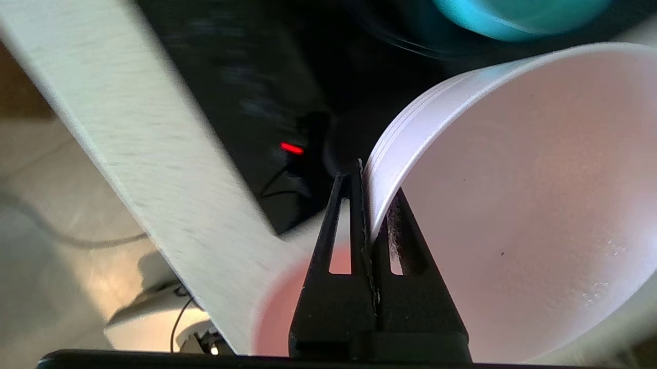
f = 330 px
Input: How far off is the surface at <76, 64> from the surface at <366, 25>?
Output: 25.8 cm.
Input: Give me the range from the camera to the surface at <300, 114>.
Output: 30.5 cm.
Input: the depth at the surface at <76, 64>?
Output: 29.1 cm.
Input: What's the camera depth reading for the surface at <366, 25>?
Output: 29.3 cm.
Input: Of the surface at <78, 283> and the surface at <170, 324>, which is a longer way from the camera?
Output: The surface at <78, 283>.
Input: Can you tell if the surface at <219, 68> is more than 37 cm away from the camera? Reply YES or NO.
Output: NO.
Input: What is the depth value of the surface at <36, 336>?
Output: 123.5 cm.
